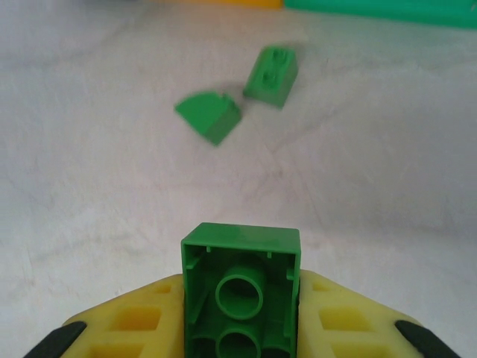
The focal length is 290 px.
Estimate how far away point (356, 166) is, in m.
0.20
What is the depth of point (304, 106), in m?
0.21
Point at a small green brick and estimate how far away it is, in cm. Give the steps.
Position in the image: (212, 113)
Edge pixels: (194, 94), (230, 131)
Span in the image = sqrt((230 - 194)^2 + (131 - 94)^2) = 52 px
Real span: about 3.7 cm
Distance = focal length * real span / span in the image = 290 * 3.7 / 52 = 20.6 cm
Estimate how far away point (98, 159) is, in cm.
25.5
